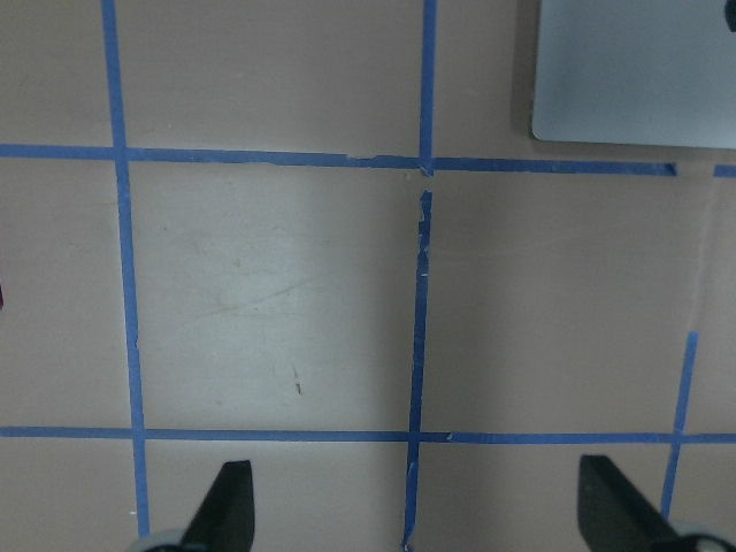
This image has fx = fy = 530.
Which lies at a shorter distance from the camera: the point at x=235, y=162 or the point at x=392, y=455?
point at x=235, y=162
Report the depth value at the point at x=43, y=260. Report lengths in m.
0.411
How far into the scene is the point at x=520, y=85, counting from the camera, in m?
0.389
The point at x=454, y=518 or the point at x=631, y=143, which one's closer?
point at x=631, y=143
